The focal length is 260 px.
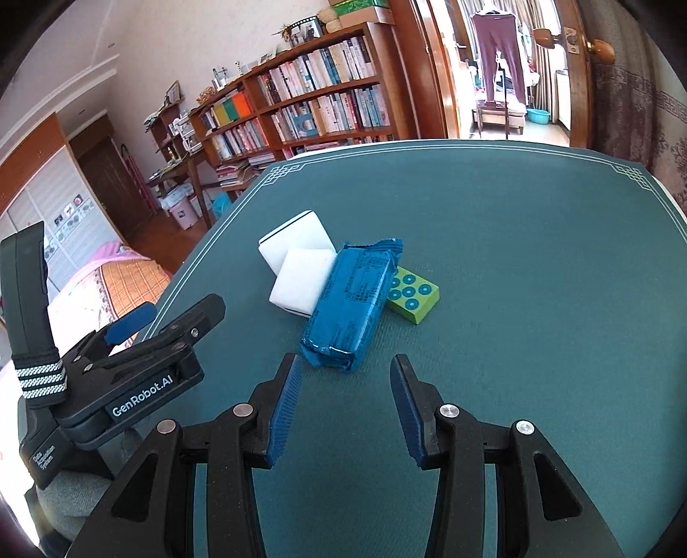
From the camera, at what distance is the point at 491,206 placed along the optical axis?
237 mm

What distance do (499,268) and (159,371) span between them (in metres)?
0.236

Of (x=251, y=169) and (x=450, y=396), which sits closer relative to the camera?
(x=450, y=396)

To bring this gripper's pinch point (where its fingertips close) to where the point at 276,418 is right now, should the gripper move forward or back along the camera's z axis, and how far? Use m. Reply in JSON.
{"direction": "back", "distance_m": 0.052}

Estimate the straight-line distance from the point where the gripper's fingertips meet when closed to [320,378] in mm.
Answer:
58

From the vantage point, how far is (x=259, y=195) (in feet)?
1.384

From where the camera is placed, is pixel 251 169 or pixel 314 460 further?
pixel 251 169

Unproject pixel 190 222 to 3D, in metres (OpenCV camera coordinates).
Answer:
(-1.742, -0.771, 2.569)

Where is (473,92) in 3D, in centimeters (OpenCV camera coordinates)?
(135.2, -208.7, 193.7)

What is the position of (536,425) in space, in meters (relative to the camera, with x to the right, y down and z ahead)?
(0.114, 0.080, 0.110)

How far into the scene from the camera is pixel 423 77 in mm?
882

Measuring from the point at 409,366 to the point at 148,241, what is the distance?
393.1 cm

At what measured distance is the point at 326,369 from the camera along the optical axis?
182 millimetres

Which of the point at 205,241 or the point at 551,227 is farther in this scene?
the point at 205,241

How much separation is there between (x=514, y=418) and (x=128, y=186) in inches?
203.08

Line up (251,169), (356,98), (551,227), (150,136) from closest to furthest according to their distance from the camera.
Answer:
(551,227)
(356,98)
(251,169)
(150,136)

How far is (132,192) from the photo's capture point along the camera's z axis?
3.202 meters

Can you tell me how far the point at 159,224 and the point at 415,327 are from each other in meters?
4.222

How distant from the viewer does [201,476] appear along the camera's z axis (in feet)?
0.467

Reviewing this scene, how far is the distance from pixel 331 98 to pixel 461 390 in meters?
1.358

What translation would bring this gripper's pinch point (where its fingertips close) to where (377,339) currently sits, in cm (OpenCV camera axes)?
(2.3, -0.2, 5.6)

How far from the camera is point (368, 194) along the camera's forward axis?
31.6 centimetres

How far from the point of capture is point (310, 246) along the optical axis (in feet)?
0.753

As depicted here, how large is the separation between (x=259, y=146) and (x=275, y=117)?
293 mm

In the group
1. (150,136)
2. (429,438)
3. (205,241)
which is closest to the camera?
(429,438)

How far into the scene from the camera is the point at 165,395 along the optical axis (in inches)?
3.56

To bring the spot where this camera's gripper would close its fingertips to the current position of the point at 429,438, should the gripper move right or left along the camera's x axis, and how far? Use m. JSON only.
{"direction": "right", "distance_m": 0.025}
